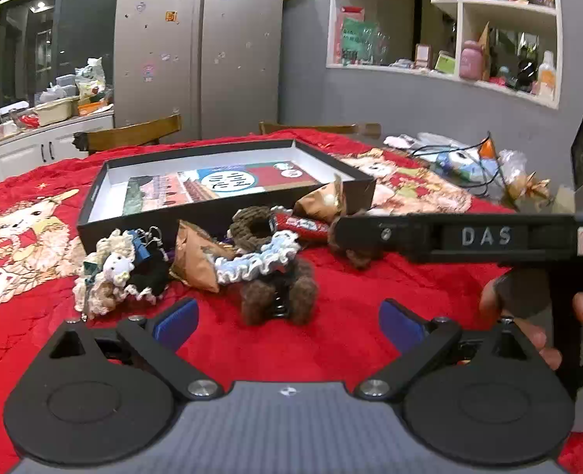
(1) How much farther into the scene does the brown braided scrunchie at (x=251, y=226) lie than the red quilted cloth at (x=329, y=338)?
Solution: 76mm
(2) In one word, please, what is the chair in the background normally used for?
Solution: Sitting
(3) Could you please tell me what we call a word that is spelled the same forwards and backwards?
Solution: A word spelled the same in both directions is called a palindrome.
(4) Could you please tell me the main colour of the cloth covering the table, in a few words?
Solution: Bright red
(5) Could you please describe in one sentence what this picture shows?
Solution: A black gripper reaches over a table with a red floral cloth, where small bunched items lie in front of a black-edged tray holding colourful printed material.
(6) Of the two, the point at (x=139, y=243) and the spot at pixel (x=338, y=115), which one is farther back?
Solution: The spot at pixel (x=338, y=115)
(7) How much distance separates the camera from the spot at pixel (x=446, y=136)?
Solution: 894mm
(8) Camera-to-colourful printed sheet at (x=227, y=183) range?
Solution: 382mm
